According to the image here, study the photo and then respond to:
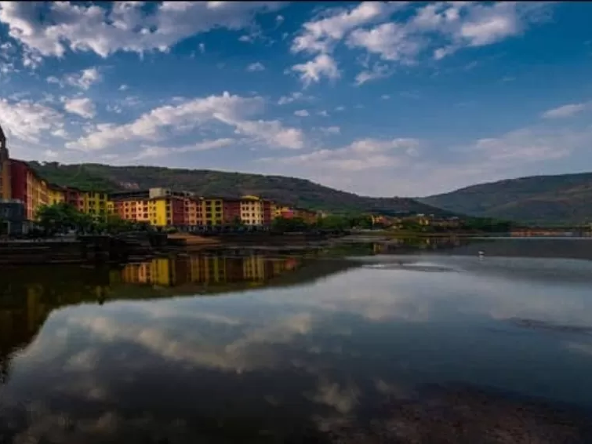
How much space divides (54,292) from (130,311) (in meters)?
10.3

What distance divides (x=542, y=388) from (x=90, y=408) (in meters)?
13.0

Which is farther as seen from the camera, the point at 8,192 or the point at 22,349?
the point at 8,192

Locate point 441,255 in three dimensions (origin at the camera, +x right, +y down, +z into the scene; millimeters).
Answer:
(22311, 5166, 76317)

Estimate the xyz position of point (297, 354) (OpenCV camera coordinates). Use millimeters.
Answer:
(42, 5001, 18401)

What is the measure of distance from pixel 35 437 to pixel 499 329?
1943 centimetres

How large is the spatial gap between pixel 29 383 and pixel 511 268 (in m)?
48.5

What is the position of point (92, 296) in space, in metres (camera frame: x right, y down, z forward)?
(-14.27, 5.19, 33.27)

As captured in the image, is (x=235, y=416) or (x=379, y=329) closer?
(x=235, y=416)

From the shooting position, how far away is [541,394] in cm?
1437

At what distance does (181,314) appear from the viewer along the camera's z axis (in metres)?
26.8

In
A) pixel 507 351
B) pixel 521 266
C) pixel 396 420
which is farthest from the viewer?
pixel 521 266

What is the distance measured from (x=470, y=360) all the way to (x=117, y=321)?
1704 cm

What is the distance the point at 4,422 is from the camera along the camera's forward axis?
11.7 m

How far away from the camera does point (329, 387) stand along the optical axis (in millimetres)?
14672

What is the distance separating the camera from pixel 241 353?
18.5 meters

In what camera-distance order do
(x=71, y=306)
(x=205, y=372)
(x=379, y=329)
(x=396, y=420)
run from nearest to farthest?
(x=396, y=420), (x=205, y=372), (x=379, y=329), (x=71, y=306)

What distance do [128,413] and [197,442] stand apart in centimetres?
264

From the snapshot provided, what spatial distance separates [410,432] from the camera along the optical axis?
37.9ft

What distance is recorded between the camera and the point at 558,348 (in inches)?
769

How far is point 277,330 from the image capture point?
22.4 m

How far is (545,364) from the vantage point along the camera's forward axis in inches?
687
